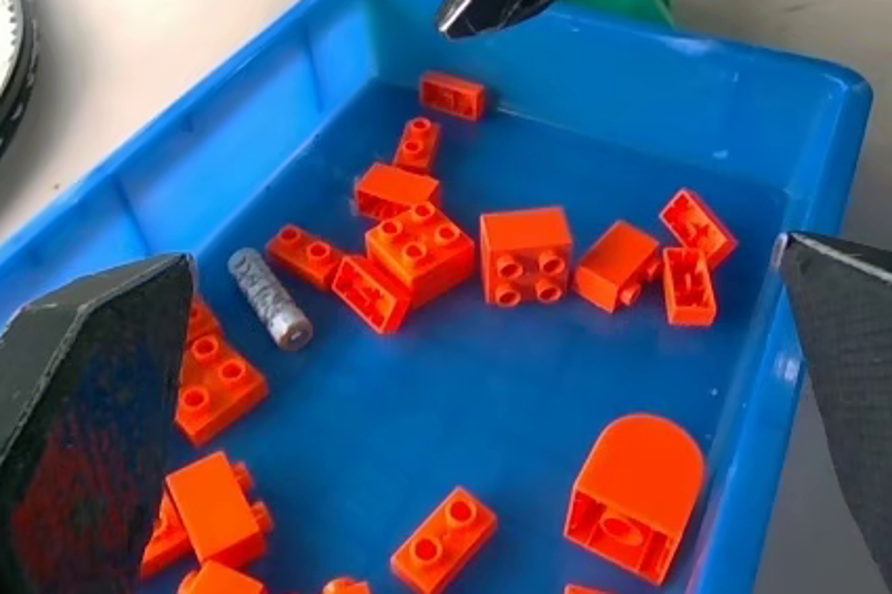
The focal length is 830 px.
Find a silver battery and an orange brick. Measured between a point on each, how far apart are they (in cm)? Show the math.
Silver battery: pixel (275, 307), depth: about 28.4 cm
Orange brick: pixel (429, 559), depth: about 22.3 cm
Difference in the image plane: about 8.2 cm
Depth difference = 28.4 - 22.3 = 6.1 cm
Total distance = sqrt(difference in the image plane^2 + depth difference^2) = sqrt(8.2^2 + 6.1^2) = 10.2 cm
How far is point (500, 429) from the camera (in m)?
0.26
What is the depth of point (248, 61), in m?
0.31
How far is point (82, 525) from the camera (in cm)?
6.7
